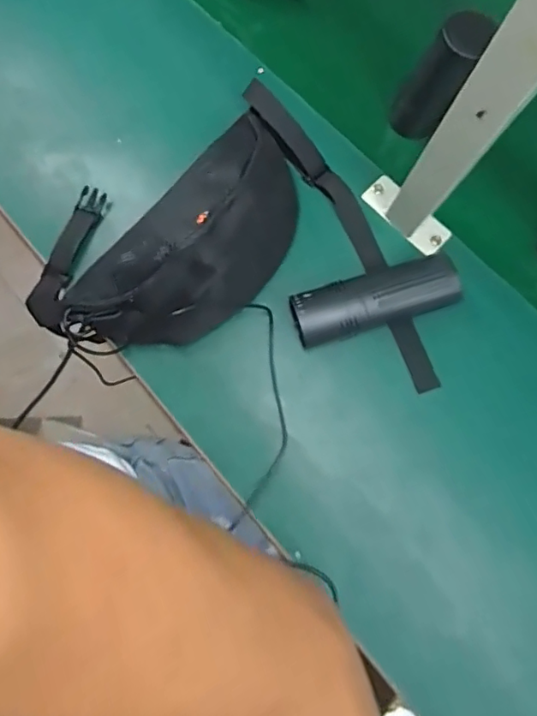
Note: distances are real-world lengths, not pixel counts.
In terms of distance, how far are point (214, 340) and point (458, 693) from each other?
0.373m

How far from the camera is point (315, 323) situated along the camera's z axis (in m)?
0.534

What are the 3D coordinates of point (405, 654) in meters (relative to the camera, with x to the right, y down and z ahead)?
(0.122, 0.247, 0.586)

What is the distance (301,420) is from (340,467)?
0.178 feet

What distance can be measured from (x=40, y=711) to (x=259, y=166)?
424mm

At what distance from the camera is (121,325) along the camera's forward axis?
53.6cm

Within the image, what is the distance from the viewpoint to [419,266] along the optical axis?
53.6 cm

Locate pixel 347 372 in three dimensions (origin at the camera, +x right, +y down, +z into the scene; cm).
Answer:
(7.8, 0.1, 57.0)

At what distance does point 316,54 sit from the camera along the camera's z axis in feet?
2.975

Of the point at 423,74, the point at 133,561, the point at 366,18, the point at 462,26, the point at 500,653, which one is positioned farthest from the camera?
the point at 366,18

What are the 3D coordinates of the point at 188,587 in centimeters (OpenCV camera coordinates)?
(-3.1, 7.9, 23.4)

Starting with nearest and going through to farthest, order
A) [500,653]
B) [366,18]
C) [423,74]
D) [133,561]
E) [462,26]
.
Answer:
[133,561] < [462,26] < [423,74] < [500,653] < [366,18]

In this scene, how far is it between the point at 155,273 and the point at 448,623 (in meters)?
0.414

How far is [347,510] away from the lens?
0.561 metres

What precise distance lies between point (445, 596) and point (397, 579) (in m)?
0.047

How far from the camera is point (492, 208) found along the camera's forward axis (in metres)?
0.651

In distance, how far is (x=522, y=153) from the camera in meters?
0.639

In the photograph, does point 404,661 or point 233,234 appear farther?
point 404,661

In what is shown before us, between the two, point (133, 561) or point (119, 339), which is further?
point (119, 339)

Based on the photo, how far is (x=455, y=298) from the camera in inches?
21.64

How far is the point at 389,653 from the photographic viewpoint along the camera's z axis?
23.11 inches

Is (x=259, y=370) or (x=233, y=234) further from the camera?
(x=259, y=370)

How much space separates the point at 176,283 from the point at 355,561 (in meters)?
0.302
